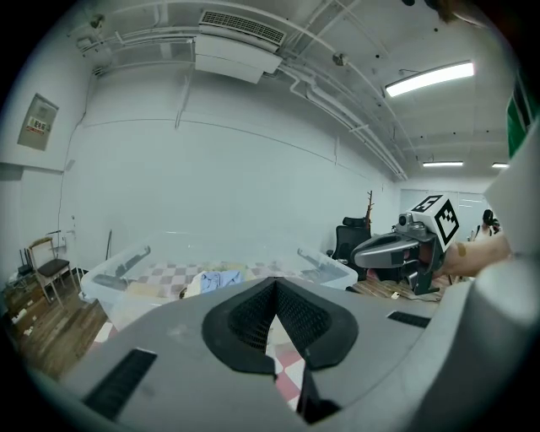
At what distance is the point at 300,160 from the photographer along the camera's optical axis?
1.869 m

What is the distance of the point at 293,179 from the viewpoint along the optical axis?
1.847 metres

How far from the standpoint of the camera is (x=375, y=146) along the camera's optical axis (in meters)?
2.080

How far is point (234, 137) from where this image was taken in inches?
56.41

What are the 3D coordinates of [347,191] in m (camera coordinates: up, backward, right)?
(0.500, -2.391, 1.551)

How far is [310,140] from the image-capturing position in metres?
1.903

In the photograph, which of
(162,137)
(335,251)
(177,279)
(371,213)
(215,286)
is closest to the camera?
(215,286)

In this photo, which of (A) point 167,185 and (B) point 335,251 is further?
(B) point 335,251

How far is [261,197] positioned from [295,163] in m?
0.766

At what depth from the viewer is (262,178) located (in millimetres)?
1655

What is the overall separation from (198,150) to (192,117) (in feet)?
1.504

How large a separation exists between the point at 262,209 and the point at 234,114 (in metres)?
1.346

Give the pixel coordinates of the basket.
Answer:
(119, 269)

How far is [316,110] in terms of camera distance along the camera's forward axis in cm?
188.2

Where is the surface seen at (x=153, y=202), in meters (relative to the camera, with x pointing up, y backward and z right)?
(0.151, -1.139, -1.354)

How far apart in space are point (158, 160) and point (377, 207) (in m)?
4.817

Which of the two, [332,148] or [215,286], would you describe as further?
[332,148]

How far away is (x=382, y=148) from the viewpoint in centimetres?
209.6
